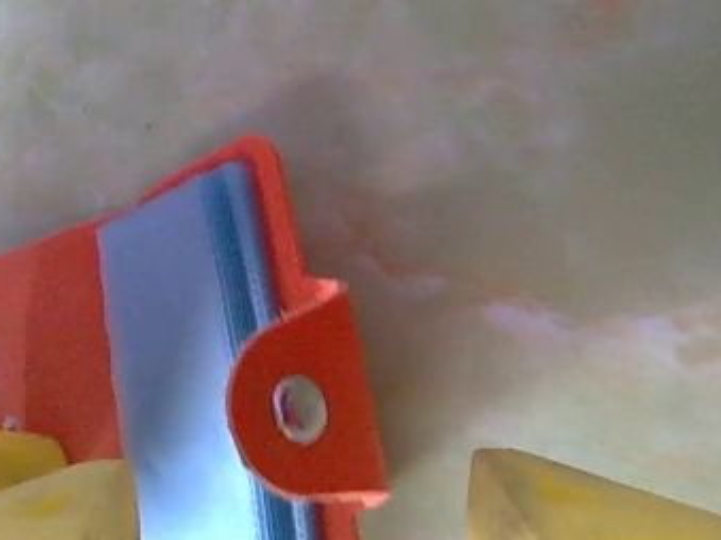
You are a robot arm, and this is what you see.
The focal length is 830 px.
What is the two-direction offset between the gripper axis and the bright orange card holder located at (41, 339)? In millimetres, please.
Move 72 mm left and 71 mm down.

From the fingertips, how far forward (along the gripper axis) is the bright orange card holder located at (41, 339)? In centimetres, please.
Close to 12.6 cm.

